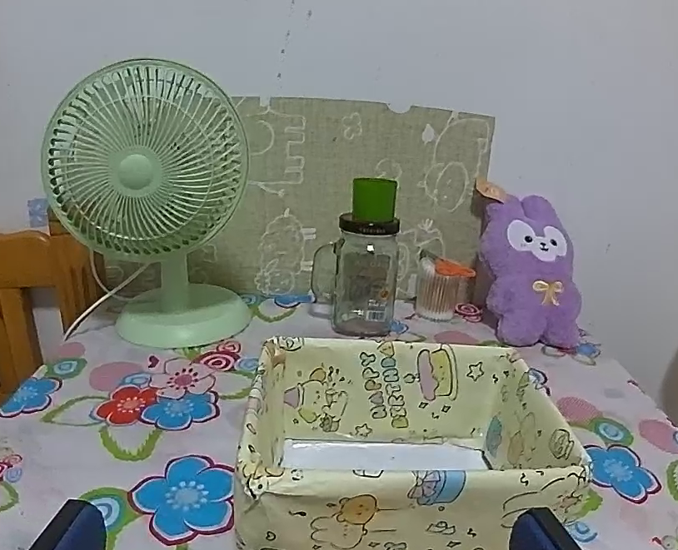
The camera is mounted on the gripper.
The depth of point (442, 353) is 38.0 cm.
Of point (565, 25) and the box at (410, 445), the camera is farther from point (565, 25).
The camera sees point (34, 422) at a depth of 40.0 cm.
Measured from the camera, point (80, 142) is 45.3 cm away.
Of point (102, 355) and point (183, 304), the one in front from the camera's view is point (102, 355).
